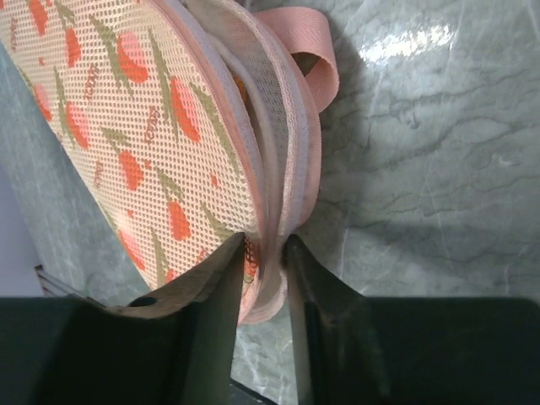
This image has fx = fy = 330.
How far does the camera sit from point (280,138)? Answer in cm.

13.1 centimeters

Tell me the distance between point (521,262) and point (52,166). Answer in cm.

48.5 centimeters

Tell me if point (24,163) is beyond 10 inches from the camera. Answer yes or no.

yes

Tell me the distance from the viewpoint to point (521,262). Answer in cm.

11.6 centimeters

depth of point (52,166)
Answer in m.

0.419 meters

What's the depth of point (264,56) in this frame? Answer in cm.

12.8 centimeters

